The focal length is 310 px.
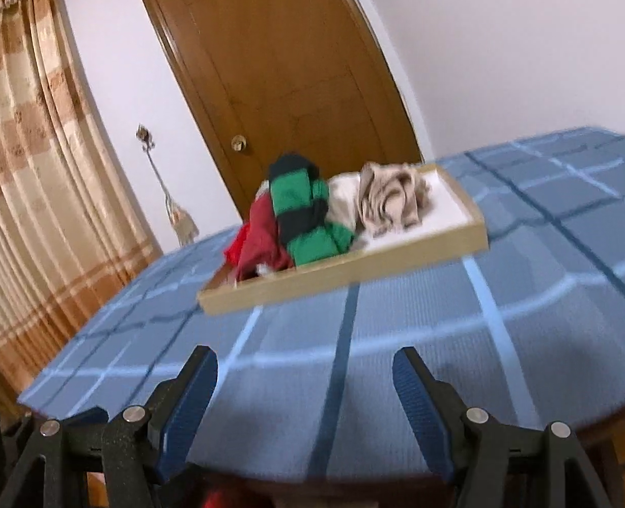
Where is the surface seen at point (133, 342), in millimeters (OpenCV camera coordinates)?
(-241, 117, 358)

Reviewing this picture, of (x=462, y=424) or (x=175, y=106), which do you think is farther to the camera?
(x=175, y=106)

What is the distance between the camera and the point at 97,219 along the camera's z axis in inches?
45.44

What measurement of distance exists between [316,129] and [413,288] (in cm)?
122.5

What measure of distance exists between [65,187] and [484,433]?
1.638 m

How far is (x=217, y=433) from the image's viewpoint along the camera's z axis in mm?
174

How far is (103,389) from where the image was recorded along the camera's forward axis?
0.894 feet

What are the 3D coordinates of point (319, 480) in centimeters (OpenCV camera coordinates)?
(0.4, 11.0, 12.4)

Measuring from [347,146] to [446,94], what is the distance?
1.672ft

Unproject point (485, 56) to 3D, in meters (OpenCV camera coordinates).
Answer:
(0.532, -0.609, 0.705)

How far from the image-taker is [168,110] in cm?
119.2

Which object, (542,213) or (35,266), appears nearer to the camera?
(542,213)

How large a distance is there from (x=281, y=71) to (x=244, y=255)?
1209 mm

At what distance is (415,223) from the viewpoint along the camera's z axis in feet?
1.108

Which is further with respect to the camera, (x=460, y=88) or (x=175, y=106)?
(x=175, y=106)

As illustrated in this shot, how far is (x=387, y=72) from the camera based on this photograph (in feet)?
4.136

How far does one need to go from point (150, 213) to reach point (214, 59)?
0.771m

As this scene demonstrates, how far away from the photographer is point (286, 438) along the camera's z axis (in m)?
0.156

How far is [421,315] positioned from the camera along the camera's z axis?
20.9 centimetres

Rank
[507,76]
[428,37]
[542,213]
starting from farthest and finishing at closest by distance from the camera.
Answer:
[428,37]
[507,76]
[542,213]

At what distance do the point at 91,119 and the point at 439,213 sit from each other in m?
1.479

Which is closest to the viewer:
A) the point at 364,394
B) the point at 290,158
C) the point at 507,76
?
the point at 364,394

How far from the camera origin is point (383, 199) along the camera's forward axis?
0.328m
